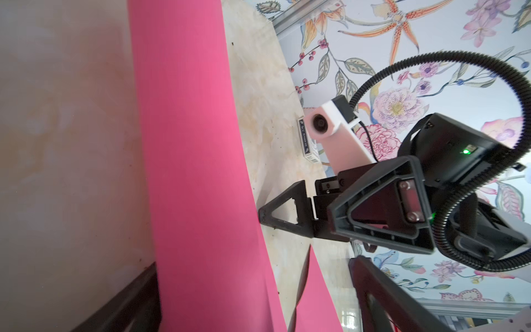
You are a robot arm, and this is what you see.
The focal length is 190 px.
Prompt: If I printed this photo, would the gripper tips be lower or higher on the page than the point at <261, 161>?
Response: Lower.

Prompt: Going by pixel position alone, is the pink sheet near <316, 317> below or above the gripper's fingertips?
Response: Below.

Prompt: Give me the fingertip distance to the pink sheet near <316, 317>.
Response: ~22.5 centimeters.

